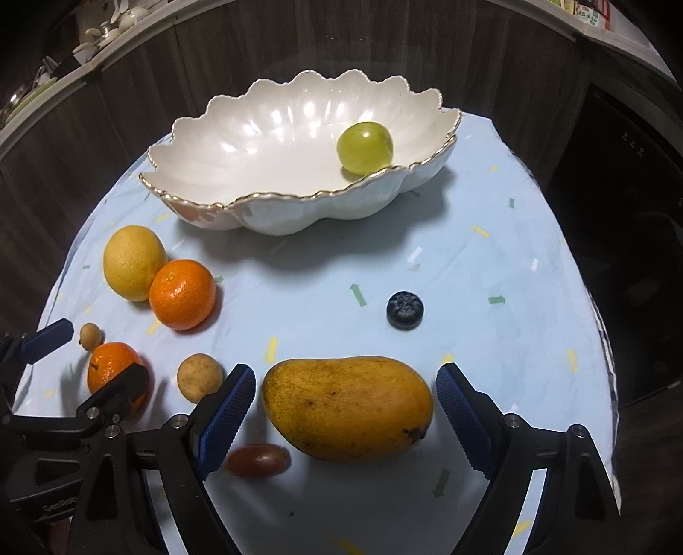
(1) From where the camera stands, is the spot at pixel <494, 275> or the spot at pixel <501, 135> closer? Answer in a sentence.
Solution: Between the spot at pixel <494, 275> and the spot at pixel <501, 135>, the lens is nearest to the spot at pixel <494, 275>.
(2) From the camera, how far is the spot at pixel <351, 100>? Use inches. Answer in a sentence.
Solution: The depth of the spot at pixel <351, 100> is 10.1 in.
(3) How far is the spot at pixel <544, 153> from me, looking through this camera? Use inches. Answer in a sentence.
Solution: The camera's distance to the spot at pixel <544, 153> comes out to 18.9 in.
